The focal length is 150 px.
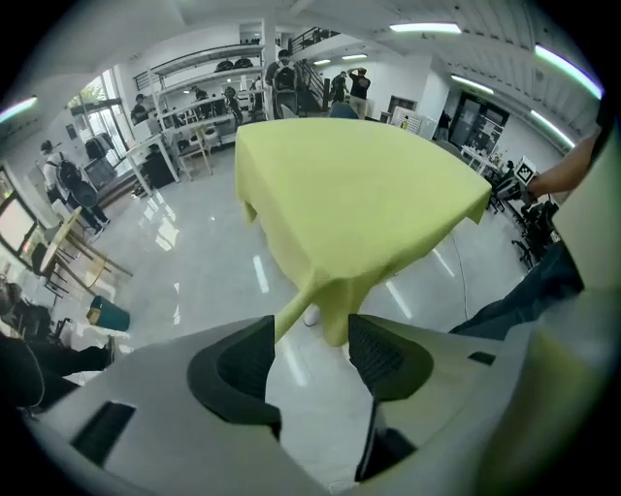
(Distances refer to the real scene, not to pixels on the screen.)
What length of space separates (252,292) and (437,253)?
74.02 inches

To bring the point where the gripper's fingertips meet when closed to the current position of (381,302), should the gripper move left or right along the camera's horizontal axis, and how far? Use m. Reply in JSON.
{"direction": "right", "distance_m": 0.537}

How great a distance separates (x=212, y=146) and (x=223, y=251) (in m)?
2.962

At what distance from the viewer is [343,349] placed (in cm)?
85.5

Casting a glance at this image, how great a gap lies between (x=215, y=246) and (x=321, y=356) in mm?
1323

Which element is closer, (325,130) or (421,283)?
(325,130)

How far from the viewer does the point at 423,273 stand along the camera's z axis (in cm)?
120.7

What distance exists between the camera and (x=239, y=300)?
1035mm

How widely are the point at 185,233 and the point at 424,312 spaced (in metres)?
2.498

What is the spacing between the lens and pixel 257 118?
2.369 m

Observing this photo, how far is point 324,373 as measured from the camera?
0.767m

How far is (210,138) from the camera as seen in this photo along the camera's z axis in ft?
7.957

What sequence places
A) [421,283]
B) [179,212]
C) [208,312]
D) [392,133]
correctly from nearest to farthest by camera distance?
[392,133], [208,312], [421,283], [179,212]

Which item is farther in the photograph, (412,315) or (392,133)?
(412,315)

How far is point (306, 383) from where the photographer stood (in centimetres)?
72.7

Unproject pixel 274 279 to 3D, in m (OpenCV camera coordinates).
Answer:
(-0.310, 0.273, 1.157)

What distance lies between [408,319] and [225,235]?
6.015 ft

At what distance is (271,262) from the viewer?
4.086 ft

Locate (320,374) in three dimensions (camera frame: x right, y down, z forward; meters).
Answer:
(0.052, 0.821, 0.763)

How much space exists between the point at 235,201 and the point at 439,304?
244.2 centimetres

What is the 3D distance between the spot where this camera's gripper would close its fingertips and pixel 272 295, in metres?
1.071

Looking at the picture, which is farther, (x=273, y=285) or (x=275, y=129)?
(x=273, y=285)

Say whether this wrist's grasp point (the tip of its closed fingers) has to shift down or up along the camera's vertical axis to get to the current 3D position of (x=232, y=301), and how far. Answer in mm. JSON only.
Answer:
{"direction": "down", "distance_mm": 383}

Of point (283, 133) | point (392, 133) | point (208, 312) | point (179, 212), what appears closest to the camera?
point (283, 133)

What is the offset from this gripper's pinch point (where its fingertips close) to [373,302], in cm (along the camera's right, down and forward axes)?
(46.1, 39.0, 94.8)

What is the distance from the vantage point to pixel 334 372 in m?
0.770

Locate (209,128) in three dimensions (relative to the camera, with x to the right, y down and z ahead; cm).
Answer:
(-233.4, -266.2, 239.5)
